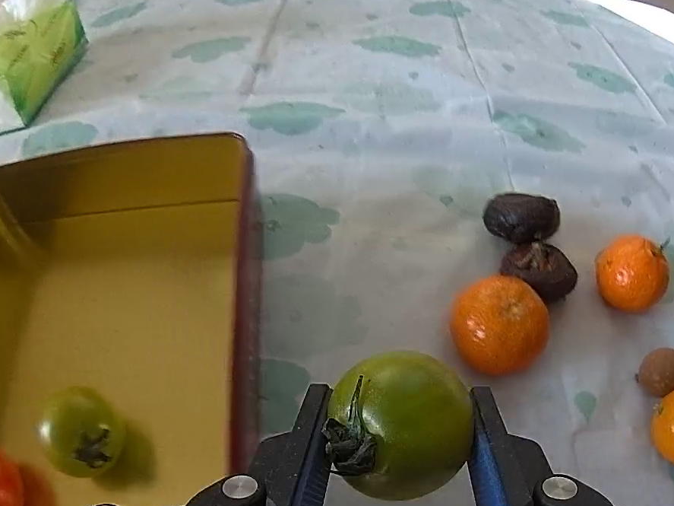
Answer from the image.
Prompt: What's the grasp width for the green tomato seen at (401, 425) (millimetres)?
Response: 33

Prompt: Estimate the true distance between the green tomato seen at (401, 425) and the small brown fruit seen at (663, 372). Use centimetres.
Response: 15.0

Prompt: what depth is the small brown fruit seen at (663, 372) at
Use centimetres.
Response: 18.5

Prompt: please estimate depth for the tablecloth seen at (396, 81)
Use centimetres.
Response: 32.2

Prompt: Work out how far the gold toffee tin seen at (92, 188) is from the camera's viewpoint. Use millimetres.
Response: 210

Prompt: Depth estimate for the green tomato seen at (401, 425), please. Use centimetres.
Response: 9.6

